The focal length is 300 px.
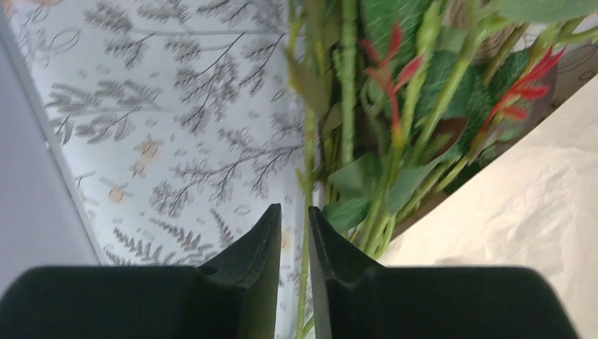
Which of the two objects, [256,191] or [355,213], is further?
[256,191]

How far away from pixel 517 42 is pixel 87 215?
267 millimetres

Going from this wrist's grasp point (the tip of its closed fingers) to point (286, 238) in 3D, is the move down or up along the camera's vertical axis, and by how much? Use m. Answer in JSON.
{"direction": "down", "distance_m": 0.023}

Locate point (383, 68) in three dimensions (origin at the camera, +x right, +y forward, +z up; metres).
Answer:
(0.029, 0.105, 0.036)

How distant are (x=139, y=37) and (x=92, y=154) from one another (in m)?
0.079

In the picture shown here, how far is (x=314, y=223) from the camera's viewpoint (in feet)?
0.384

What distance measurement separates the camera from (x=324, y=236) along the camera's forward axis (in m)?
0.102

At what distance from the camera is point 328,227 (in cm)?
11.2

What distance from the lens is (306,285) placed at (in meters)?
0.204

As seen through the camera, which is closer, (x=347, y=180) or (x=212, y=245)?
(x=347, y=180)

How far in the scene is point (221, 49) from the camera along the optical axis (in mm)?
159

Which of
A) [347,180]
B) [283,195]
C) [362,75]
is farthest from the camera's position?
[283,195]

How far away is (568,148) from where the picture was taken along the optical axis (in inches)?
5.67

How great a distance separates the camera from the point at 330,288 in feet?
0.158

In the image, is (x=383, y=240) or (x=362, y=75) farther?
(x=383, y=240)

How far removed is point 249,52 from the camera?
0.518ft

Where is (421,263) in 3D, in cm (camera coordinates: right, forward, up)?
(6.8, 17.1, -5.1)

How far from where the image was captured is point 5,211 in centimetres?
20.4

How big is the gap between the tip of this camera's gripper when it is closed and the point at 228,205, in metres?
0.060

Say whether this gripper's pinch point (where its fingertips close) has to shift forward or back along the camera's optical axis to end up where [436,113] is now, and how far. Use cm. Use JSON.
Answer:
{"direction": "back", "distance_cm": 3.5}

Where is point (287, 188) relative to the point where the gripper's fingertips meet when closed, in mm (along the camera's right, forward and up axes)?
(-6, 34, 9)

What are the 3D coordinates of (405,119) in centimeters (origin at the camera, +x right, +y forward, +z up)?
(4.0, 11.5, 2.0)

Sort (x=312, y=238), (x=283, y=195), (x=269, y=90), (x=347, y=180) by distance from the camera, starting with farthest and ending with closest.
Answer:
(x=283, y=195)
(x=269, y=90)
(x=347, y=180)
(x=312, y=238)

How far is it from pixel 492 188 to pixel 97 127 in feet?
0.728

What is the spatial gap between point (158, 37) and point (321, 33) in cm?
9.1

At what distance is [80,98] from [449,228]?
21.9 cm

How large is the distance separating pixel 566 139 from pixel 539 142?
13mm
